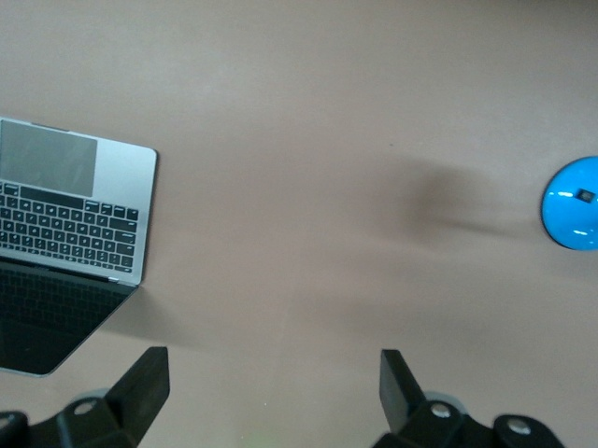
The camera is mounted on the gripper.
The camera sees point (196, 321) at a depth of 22.6 inches.
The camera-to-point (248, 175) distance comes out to 20.8 inches.
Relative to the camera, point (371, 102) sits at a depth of 20.0 inches.
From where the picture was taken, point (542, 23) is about 19.2 inches away.
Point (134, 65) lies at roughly 19.6 inches from the camera.
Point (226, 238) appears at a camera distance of 21.5 inches.
